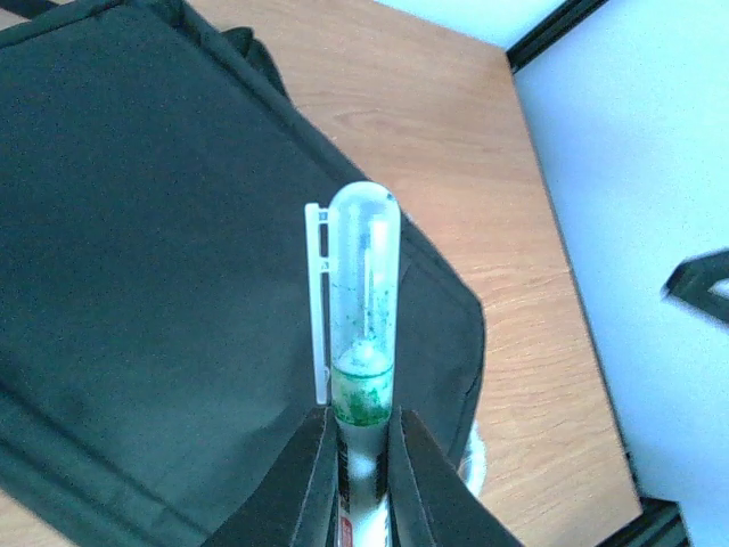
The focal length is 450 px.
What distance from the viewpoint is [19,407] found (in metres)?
0.20

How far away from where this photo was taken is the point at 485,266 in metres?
0.54

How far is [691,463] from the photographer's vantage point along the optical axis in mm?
594

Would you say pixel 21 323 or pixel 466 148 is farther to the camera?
pixel 466 148

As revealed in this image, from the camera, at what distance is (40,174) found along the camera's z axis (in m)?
0.23

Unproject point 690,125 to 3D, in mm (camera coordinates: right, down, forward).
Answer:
(437, -198, 582)

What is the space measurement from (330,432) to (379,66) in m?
0.55

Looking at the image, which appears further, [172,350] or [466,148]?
[466,148]

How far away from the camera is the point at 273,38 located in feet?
1.53

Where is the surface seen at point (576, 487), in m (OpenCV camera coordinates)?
(0.254, 0.248, 0.517)

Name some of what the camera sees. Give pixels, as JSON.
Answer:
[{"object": "clear cap", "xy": [365, 274]}]

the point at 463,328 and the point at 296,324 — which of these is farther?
the point at 463,328

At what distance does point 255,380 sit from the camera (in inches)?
9.75

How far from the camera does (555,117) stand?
28.93 inches

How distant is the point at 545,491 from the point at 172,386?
436mm

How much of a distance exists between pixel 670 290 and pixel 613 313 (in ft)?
1.88

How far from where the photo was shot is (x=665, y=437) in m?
0.62

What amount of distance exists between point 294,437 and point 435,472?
0.085 feet
